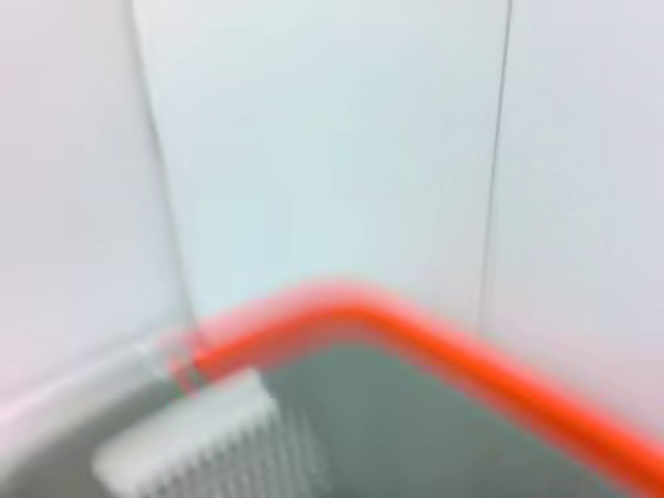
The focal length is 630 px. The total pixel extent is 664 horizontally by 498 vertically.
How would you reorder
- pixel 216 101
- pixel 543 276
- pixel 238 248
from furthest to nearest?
pixel 238 248 → pixel 216 101 → pixel 543 276

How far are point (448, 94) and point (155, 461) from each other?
0.928 feet

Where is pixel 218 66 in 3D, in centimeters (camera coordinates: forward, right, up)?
(51.4, -9.8, 15.0)

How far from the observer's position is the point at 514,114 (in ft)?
1.09

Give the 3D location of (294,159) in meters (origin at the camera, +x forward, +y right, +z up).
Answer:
(0.487, -0.034, 0.072)

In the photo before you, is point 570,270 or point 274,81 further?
point 274,81

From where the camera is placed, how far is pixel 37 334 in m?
0.64

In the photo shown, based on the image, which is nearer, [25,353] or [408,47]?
[408,47]

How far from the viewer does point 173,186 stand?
66.0 centimetres

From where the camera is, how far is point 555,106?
0.31 metres

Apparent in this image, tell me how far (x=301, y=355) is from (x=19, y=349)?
1.191ft

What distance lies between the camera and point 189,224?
26.33 inches

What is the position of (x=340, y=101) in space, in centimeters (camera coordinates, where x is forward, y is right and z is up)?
(42.5, 0.2, 10.2)

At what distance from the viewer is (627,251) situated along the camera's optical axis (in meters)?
0.31

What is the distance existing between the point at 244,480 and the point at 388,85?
0.28m

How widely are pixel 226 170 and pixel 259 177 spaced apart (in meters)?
0.05

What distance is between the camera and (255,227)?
56.6 centimetres

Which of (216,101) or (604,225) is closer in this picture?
(604,225)

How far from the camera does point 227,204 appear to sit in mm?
588

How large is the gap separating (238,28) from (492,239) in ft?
0.83

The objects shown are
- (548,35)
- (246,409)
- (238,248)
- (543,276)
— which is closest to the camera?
(548,35)

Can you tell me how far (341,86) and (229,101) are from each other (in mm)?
137

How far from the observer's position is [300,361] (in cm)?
42.6
